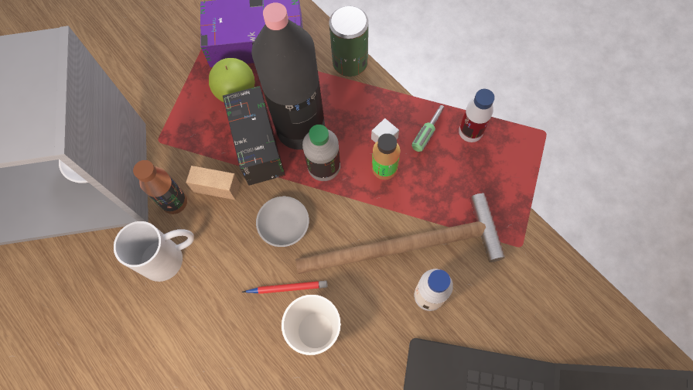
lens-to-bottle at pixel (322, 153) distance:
33 inches.
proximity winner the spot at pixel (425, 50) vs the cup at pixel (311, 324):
The cup at pixel (311, 324).
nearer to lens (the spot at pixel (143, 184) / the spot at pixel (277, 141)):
The spot at pixel (143, 184).
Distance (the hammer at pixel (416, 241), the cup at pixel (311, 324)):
8 inches.
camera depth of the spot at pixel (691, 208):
68 inches.
